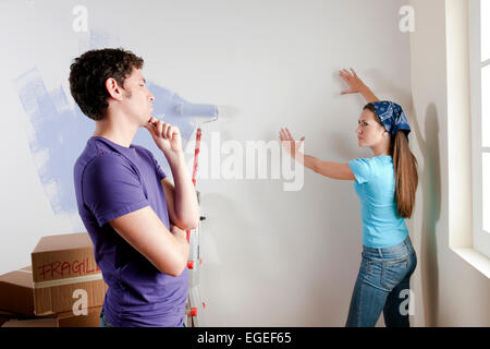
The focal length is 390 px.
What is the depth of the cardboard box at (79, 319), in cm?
164.0
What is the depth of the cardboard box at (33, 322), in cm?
174.1
